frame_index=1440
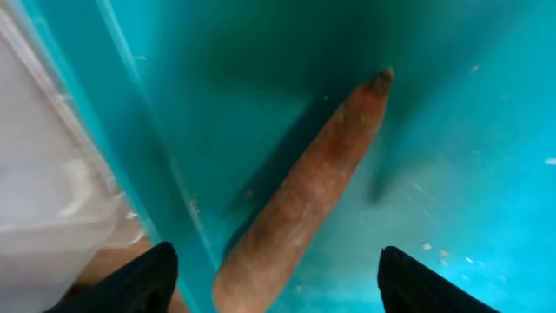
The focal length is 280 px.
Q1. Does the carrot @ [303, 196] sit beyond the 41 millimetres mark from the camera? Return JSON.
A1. {"estimate": true}

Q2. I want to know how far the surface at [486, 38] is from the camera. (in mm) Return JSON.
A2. {"estimate_mm": 71}

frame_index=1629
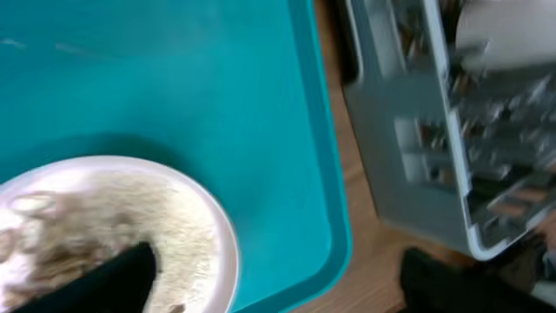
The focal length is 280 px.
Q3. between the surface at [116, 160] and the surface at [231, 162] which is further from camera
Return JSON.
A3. {"estimate": "surface at [231, 162]"}

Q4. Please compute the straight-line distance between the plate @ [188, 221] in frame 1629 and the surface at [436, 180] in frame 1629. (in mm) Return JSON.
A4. {"estimate_mm": 201}

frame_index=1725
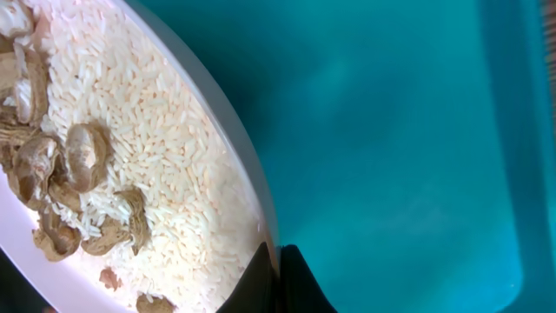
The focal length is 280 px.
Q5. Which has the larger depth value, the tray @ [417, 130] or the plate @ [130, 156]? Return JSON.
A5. {"estimate": "tray"}

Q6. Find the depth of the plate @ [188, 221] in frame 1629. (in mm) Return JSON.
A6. {"estimate_mm": 225}

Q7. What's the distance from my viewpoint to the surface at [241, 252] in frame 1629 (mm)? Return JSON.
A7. {"estimate_mm": 254}

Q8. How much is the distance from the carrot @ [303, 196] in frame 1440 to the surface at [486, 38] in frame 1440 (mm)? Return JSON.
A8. {"estimate_mm": 65}

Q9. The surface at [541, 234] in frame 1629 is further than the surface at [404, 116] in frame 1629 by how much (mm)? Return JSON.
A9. {"estimate_mm": 193}

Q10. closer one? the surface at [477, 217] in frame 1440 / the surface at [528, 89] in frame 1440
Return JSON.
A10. {"estimate": "surface at [528, 89] in frame 1440"}

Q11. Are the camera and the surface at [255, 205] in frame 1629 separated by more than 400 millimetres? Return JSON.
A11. {"estimate": false}

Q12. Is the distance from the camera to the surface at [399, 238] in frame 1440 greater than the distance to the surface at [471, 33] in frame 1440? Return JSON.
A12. {"estimate": true}

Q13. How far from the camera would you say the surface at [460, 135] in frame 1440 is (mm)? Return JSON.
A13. {"estimate_mm": 86}

